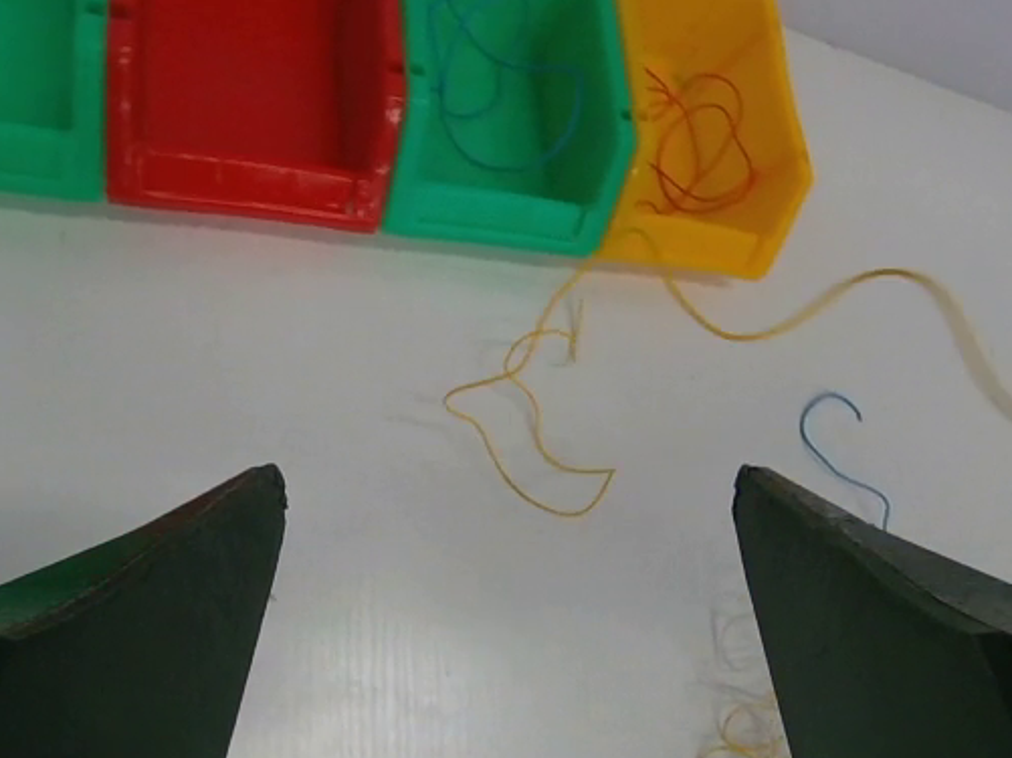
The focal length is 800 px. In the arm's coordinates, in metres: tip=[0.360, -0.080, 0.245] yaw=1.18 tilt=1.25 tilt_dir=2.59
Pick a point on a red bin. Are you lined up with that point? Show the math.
Red bin: at (257, 27)
Going straight down, the gripper lands at: (294, 587)
Error right in the image ≈ -0.047 m
Error up in the image ≈ 0.284 m
Image right, in the arm's axes = (cos(yaw), sin(yaw)) = (cos(1.18), sin(1.18)) = (0.381, 0.925)
Image up, in the arm's axes = (-sin(yaw), cos(yaw)) = (-0.925, 0.381)
Move = error right * image right + error up * image up = -0.047 * (0.381, 0.925) + 0.284 * (-0.925, 0.381) = (-0.281, 0.065) m
Target = tip + move = (0.360, -0.080) + (-0.281, 0.065) = (0.079, -0.015) m
Distance to move = sqrt((-0.281)^2 + 0.065^2) = 0.288 m
Lined up (within 0.02 m)? 0.288 >= 0.02, so no
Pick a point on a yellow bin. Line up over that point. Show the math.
Yellow bin: at (720, 178)
Going straight down, the gripper lands at: (294, 587)
Error right in the image ≈ 0.236 m
Error up in the image ≈ 0.257 m
Image right, in the arm's axes = (cos(yaw), sin(yaw)) = (cos(1.18), sin(1.18)) = (0.381, 0.925)
Image up, in the arm's axes = (-sin(yaw), cos(yaw)) = (-0.925, 0.381)
Move = error right * image right + error up * image up = 0.236 * (0.381, 0.925) + 0.257 * (-0.925, 0.381) = (-0.148, 0.316) m
Target = tip + move = (0.360, -0.080) + (-0.148, 0.316) = (0.212, 0.236) m
Distance to move = sqrt((-0.148)^2 + 0.316^2) = 0.349 m
Lined up before the move (within 0.02 m)? 0.349 >= 0.02, so no
